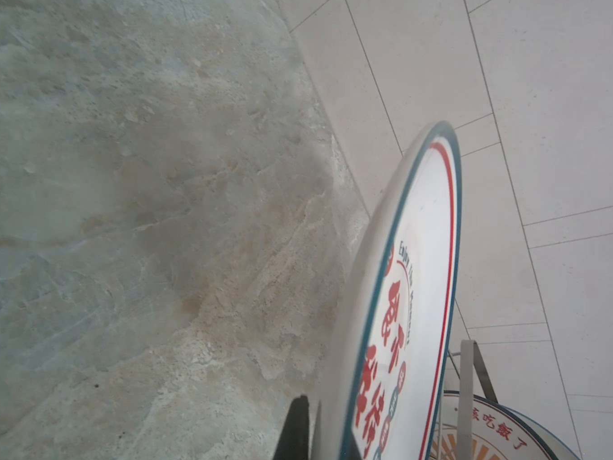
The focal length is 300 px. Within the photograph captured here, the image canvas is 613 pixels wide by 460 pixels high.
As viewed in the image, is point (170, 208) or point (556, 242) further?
point (556, 242)

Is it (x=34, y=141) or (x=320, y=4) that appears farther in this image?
(x=320, y=4)

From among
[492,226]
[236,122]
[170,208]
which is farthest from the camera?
[492,226]

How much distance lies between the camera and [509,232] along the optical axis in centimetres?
44.5

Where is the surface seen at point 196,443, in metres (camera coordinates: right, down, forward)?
(-0.070, 0.126, 0.187)

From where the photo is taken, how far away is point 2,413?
128 millimetres

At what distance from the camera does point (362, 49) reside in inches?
16.44

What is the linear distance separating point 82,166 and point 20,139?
2.7 cm

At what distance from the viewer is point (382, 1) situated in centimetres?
38.5

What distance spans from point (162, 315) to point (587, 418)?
74.3 centimetres

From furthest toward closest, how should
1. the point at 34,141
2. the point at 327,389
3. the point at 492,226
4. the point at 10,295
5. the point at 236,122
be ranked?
1. the point at 492,226
2. the point at 236,122
3. the point at 34,141
4. the point at 10,295
5. the point at 327,389

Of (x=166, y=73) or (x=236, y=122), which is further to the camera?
(x=236, y=122)

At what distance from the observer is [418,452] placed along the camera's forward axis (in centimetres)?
19.2

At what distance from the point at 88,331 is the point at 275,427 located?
0.513 ft

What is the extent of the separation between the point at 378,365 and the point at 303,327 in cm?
15.3

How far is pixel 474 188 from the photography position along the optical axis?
17.30 inches

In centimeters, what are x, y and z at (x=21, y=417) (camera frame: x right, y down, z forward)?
(-12.7, 7.8, 13.2)

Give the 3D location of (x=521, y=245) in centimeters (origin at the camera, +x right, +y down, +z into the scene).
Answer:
(32.4, 2.3, 44.7)

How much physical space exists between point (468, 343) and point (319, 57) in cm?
41.5

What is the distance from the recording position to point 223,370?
0.698 ft

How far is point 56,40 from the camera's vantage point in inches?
7.13

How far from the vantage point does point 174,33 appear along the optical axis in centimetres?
25.2

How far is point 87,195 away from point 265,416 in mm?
190
